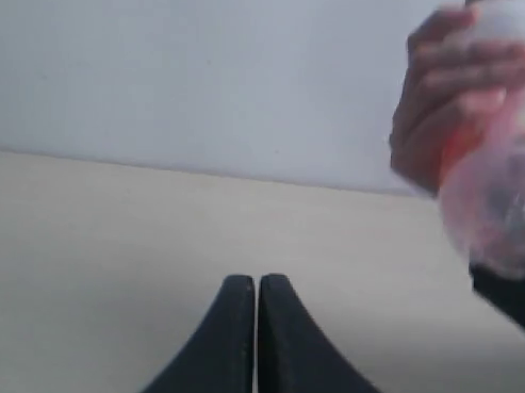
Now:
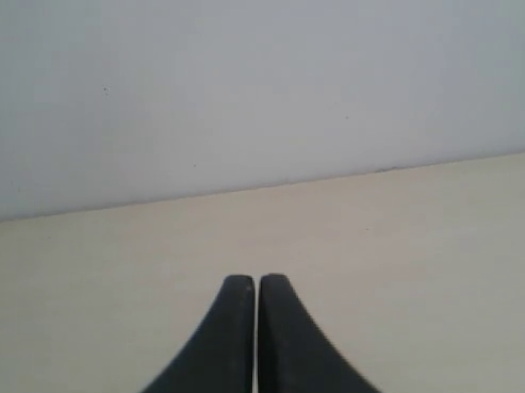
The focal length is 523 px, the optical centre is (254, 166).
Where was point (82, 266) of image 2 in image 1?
[157, 235]
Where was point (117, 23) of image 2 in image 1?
[237, 5]
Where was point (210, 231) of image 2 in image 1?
[282, 228]
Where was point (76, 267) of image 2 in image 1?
[151, 234]
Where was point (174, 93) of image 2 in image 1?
[276, 82]
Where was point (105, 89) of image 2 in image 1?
[210, 65]
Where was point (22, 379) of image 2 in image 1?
[93, 345]
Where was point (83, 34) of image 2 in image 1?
[201, 8]
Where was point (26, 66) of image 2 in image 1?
[139, 27]
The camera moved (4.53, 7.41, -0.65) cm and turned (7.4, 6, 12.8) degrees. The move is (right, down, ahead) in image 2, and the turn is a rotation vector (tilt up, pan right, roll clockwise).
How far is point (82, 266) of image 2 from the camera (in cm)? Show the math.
Same point in image 1: (157, 235)
Lens distortion: small
Corrected for the turn = (157, 235) rotated by (-7.4, -6, -12.8) degrees = (122, 335)
Disparity in y = 335 − 266 = 69 px
Pixels from centre = 335 − 166 = 169 px
Depth = (focal length × move down − pixels from centre × move ahead) / disparity = (523 × 7.41 − 169 × (-0.65)) / 69 = (3875.43 − (-109.85)) / 69 = 3985.28 / 69 = 57.8 cm
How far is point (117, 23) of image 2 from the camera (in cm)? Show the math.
Same point in image 1: (237, 5)
Lens distortion: small
Corrected for the turn = (237, 5) rotated by (-7.4, -6, -12.8) degrees = (156, 88)
Disparity in y = 88 − 23 = 65 px
Pixels from centre = 88 − 166 = -78 px
Depth = (focal length × move down − pixels from centre × move ahead) / disparity = (523 × 7.41 − (-78) × (-0.65)) / 65 = (3875.43 − 50.7) / 65 = 3824.73 / 65 = 58.8 cm
